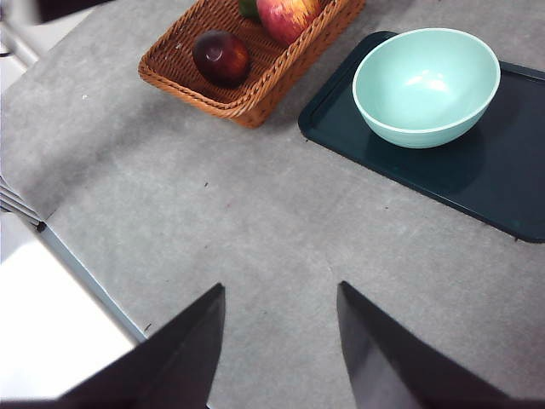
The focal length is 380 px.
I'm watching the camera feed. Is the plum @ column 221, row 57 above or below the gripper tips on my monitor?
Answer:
above
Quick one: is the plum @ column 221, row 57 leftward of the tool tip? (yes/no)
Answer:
yes
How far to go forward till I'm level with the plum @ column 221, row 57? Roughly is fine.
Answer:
~0.37 m
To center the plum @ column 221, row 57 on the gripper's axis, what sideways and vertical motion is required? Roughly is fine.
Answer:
0.07 m to the left, 0.07 m up
